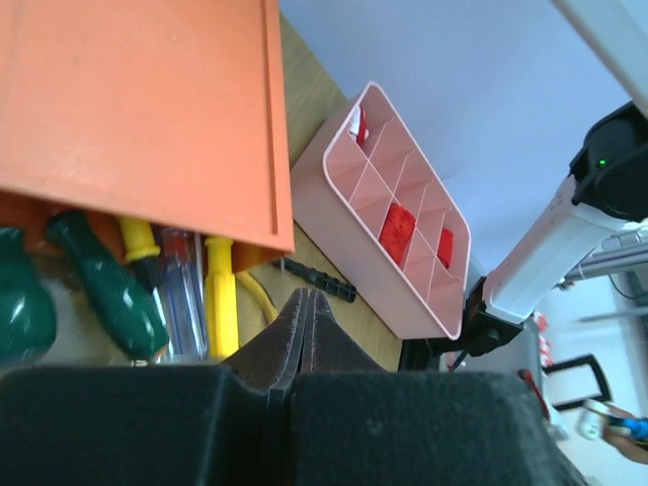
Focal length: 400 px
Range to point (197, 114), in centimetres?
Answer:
21.9 centimetres
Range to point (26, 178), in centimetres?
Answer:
14.6 centimetres
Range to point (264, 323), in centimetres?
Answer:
39.8 centimetres
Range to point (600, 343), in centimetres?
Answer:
223.0 centimetres
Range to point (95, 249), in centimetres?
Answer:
20.2 centimetres
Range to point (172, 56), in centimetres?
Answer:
21.8 centimetres
